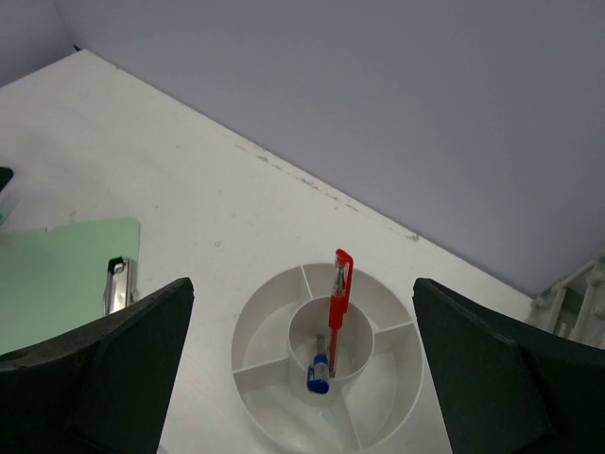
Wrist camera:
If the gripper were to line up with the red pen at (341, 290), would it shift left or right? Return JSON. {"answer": "right"}
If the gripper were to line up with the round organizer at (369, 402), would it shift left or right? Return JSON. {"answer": "right"}
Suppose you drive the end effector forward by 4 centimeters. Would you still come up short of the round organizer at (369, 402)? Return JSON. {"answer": false}
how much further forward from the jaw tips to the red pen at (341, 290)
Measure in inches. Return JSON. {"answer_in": 2.5}
